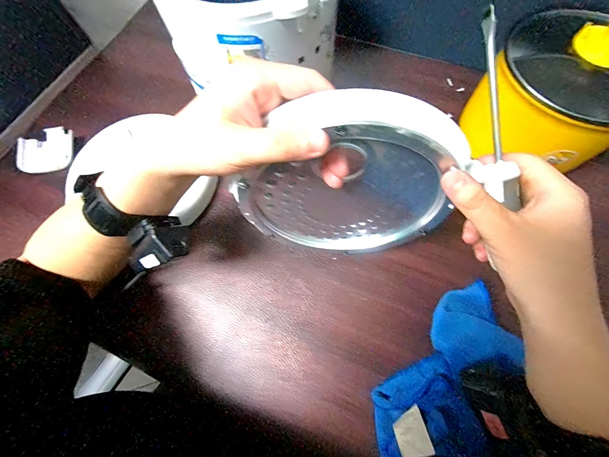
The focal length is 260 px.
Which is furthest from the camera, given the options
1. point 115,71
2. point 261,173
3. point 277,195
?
point 115,71

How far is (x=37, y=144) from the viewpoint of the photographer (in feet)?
1.32

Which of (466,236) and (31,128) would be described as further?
(31,128)

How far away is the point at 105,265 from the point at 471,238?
0.36 meters

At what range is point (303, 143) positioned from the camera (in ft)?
0.50

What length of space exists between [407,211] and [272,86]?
159 millimetres

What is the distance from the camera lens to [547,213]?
168 millimetres

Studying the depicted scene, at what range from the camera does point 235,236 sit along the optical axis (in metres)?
0.36

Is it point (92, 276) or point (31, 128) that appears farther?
point (31, 128)

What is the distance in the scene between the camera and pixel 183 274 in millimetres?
339

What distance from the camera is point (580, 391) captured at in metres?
0.17

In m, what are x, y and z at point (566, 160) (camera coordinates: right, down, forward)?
(0.304, -0.079, 0.305)

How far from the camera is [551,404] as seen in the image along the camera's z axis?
18.2 centimetres

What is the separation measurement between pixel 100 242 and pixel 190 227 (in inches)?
4.21

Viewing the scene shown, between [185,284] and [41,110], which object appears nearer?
[185,284]

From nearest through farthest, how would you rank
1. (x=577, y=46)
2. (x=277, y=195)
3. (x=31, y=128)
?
(x=277, y=195)
(x=577, y=46)
(x=31, y=128)

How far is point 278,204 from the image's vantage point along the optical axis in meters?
0.24

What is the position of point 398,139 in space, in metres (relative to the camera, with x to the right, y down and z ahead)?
(0.058, -0.055, 0.163)

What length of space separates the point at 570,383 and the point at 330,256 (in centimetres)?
22.9

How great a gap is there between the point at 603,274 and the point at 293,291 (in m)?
0.40

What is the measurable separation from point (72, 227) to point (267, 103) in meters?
0.24

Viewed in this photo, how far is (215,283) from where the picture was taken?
337 millimetres

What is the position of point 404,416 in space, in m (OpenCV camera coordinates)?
(0.100, 0.188, 0.263)
